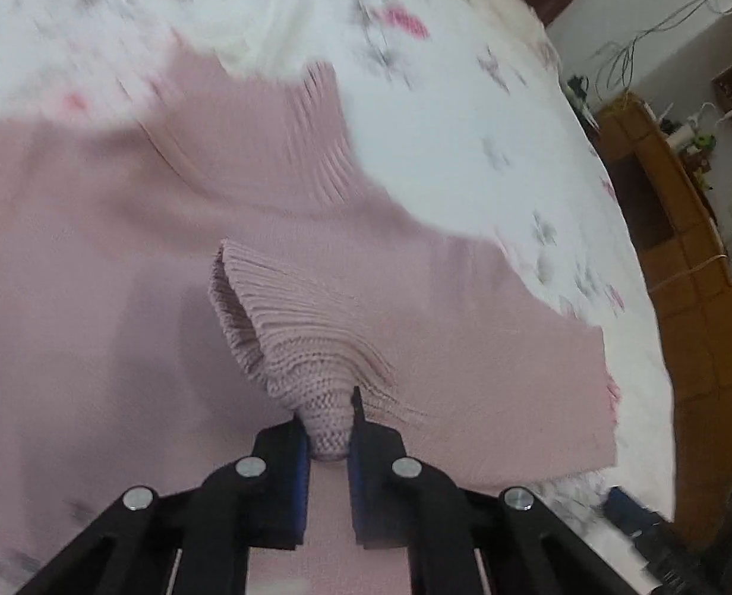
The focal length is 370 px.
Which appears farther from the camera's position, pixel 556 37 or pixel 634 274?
pixel 556 37

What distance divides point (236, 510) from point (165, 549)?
2.0 cm

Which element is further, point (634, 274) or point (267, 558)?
point (634, 274)

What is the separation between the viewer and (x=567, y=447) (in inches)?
9.91

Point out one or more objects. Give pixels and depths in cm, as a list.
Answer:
- pink ribbed-knit sweater (29, 277): 12.4 cm

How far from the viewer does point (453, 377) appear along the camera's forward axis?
0.730 ft

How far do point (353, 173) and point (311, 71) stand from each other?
0.110 m

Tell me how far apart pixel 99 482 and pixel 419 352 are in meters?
0.189

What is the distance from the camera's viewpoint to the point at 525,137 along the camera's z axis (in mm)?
452

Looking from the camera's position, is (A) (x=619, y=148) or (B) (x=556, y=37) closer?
(B) (x=556, y=37)

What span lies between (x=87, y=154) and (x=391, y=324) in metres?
0.210

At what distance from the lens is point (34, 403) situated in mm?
108

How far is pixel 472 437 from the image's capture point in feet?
0.684

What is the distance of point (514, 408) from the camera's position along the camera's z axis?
0.233m

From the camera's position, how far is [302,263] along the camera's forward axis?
0.690ft

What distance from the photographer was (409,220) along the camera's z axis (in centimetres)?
26.2

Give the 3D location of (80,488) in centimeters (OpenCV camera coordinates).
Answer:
(-12.3, 8.4, 10.7)

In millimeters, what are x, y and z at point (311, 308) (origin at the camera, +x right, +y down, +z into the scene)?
(-19, 4, 126)
